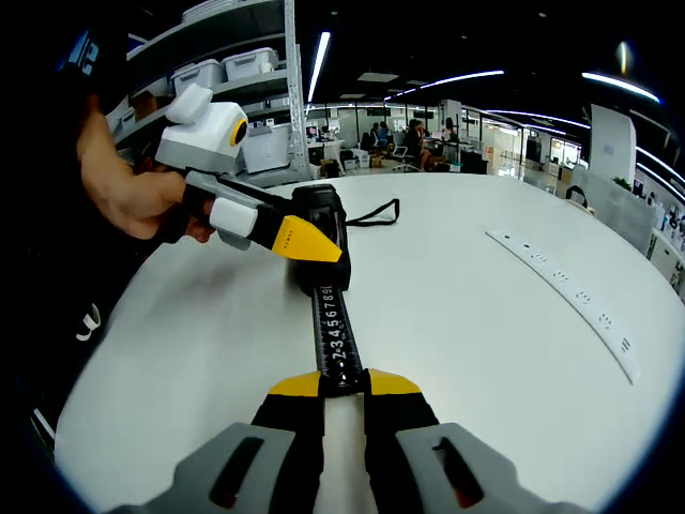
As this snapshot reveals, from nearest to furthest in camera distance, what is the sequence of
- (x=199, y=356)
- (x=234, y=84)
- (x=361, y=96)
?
1. (x=199, y=356)
2. (x=234, y=84)
3. (x=361, y=96)

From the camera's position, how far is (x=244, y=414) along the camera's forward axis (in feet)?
0.340

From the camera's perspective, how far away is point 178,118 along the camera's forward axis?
0.334ft

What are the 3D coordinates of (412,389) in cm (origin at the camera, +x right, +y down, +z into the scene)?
(2.8, 5.3, 8.2)

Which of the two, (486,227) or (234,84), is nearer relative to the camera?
(486,227)

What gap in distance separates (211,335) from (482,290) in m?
0.243

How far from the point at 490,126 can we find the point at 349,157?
14.229 feet

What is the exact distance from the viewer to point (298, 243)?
0.154 metres

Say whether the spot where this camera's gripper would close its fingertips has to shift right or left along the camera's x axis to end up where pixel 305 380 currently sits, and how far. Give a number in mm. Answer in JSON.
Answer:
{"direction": "left", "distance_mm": 22}

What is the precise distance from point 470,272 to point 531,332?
0.303 feet

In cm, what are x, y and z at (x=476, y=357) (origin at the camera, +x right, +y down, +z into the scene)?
(8.9, 6.5, 12.7)

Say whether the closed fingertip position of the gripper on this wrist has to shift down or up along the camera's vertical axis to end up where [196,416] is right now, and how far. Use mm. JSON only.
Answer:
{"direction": "down", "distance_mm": 37}

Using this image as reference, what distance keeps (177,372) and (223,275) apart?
13.1 centimetres

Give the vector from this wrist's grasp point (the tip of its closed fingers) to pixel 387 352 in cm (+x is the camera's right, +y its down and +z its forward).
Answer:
(2.4, -0.2, 1.6)

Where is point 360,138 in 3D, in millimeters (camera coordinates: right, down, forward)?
(359, -3317, 5374)

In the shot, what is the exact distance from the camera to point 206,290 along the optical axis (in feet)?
0.690

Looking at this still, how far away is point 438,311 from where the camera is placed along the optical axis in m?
0.169

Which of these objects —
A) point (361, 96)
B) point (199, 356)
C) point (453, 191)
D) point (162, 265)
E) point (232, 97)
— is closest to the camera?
point (199, 356)

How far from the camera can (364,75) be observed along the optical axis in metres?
3.937

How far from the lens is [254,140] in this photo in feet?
3.533

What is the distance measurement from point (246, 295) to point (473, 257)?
0.810 feet

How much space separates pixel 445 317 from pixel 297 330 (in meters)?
0.116

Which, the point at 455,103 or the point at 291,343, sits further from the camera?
the point at 455,103

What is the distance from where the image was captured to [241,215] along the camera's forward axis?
0.139m

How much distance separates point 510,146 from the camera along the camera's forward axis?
13.670ft

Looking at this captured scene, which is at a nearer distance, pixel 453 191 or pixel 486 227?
pixel 486 227

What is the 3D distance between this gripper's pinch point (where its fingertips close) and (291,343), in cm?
5.2
